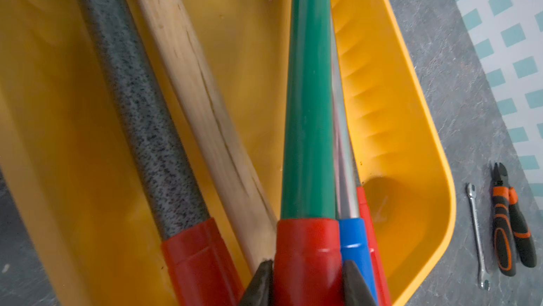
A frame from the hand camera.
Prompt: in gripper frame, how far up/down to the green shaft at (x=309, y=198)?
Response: In the tool frame, the vertical correction needed to align with the green shaft at (x=309, y=198) is 3.4 cm up.

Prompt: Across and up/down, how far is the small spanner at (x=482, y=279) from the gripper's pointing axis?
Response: The sideways and vertical offset from the gripper's axis to the small spanner at (x=482, y=279) is 24.7 cm to the right and 21.5 cm down.

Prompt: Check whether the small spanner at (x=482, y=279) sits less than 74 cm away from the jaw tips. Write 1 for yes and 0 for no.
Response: 1

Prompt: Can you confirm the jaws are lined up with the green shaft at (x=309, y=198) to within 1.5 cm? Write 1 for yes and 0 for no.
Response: 0

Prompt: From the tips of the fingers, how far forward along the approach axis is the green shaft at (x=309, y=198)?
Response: The approach-axis offset between the TCP and the green shaft at (x=309, y=198) is 0.6 cm.

